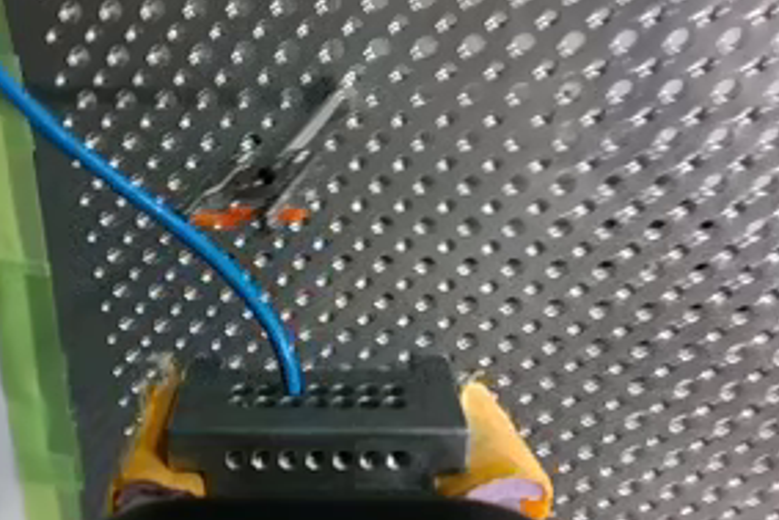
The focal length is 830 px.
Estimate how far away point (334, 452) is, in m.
0.11
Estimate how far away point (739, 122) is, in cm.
33.9
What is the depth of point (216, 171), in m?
0.40
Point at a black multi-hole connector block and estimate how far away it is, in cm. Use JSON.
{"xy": [367, 436], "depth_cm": 11.2}
